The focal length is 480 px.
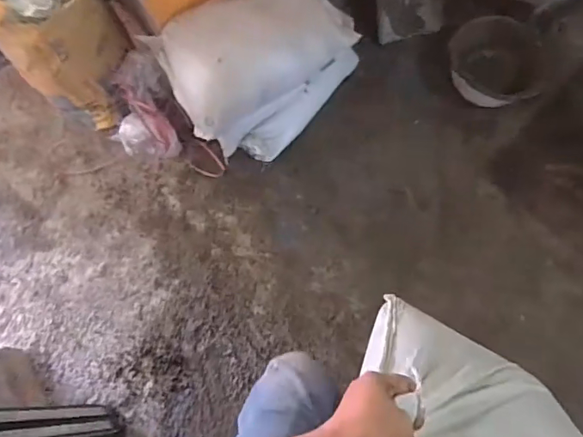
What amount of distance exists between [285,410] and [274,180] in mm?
808

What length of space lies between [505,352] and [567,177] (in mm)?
575

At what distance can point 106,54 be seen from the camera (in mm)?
1313

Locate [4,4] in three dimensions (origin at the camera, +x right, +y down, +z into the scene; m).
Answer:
(-0.625, -0.468, 1.030)

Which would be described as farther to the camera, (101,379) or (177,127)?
(177,127)

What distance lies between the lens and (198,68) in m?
1.208

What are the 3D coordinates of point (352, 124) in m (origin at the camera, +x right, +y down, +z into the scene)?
(0.192, -0.293, 1.475)

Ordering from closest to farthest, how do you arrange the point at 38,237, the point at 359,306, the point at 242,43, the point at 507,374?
the point at 507,374 → the point at 242,43 → the point at 359,306 → the point at 38,237

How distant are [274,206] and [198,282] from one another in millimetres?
299

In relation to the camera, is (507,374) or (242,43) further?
(242,43)

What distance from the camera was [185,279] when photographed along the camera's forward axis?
1.381 metres

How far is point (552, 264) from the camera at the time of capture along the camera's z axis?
52.11 inches

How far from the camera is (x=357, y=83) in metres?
1.543

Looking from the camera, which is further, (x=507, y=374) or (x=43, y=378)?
(x=43, y=378)

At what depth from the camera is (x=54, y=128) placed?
1.475 m

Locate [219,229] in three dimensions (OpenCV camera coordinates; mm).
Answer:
(-205, 29, 1398)

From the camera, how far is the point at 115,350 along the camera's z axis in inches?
51.85

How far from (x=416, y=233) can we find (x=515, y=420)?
772mm

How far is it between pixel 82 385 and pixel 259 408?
768 millimetres

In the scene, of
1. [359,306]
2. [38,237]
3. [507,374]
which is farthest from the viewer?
[38,237]

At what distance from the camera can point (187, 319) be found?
4.421 ft

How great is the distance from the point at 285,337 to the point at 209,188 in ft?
1.588

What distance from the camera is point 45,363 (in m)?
1.302
